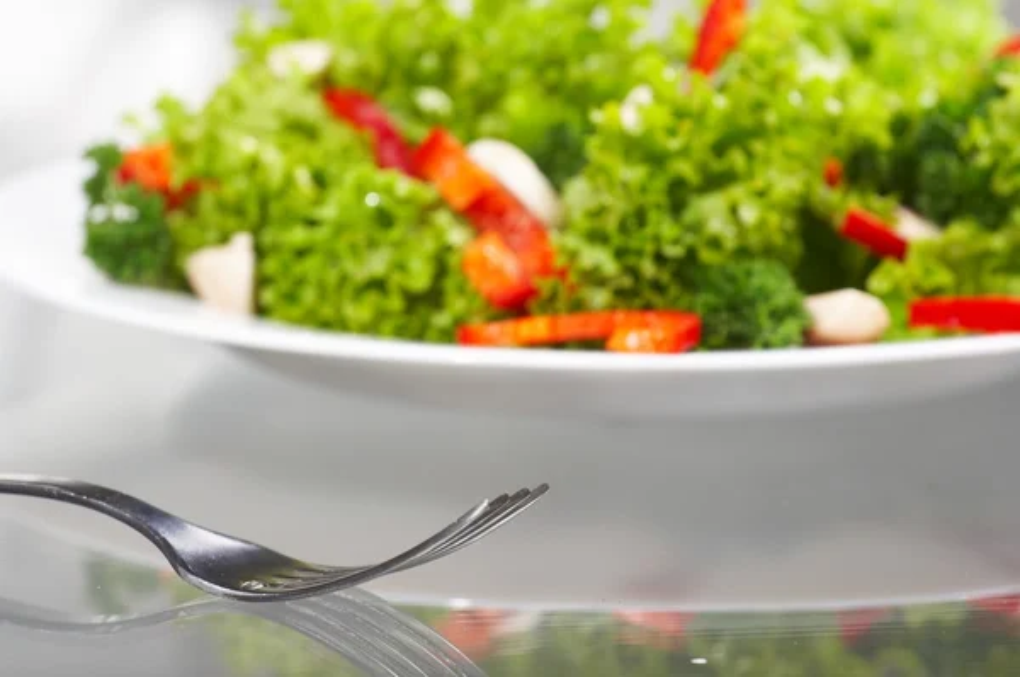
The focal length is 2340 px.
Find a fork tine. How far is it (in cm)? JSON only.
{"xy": [344, 570], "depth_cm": 40.8}
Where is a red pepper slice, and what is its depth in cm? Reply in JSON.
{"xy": [592, 330], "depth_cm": 51.0}
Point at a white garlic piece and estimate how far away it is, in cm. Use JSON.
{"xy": [519, 177], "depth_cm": 54.8}
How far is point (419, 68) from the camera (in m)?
0.625
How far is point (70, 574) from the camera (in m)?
0.444
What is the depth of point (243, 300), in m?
0.540
